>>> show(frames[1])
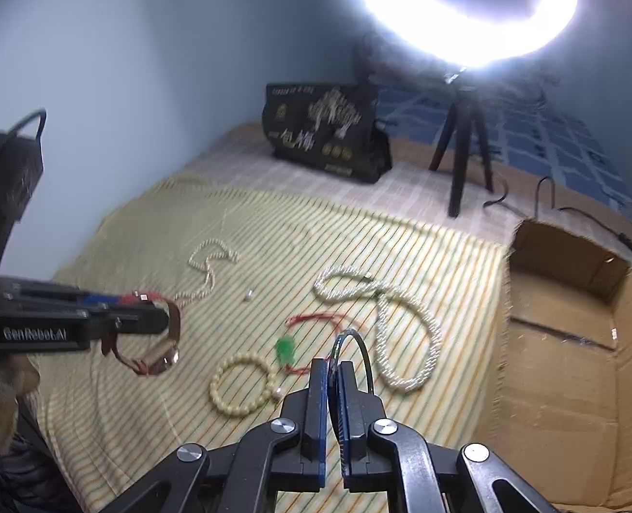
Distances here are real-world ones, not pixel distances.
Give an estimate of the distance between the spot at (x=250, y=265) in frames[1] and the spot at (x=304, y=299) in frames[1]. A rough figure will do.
3 inches
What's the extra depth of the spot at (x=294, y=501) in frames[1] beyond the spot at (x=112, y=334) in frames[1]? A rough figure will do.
1 inch
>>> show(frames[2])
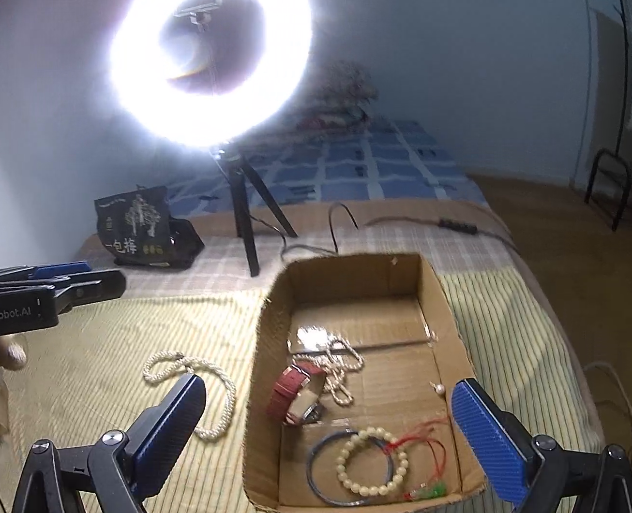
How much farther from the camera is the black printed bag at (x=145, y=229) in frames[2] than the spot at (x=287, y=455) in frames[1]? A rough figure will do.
16 inches
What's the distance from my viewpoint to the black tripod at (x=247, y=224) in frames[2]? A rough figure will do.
17 inches
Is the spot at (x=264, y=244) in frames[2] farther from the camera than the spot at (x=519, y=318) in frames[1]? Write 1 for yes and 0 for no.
1
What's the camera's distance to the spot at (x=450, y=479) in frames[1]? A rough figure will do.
2 inches
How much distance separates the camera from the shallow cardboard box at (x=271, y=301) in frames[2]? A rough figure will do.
12 inches
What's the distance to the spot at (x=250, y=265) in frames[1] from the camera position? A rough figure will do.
13 inches
